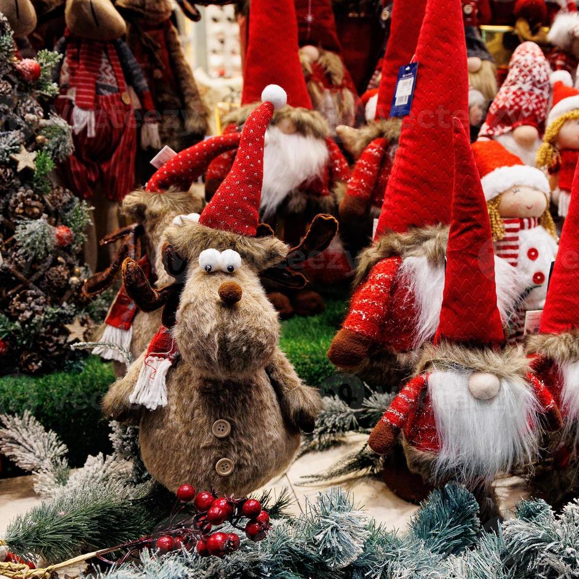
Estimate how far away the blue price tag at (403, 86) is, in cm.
156.5
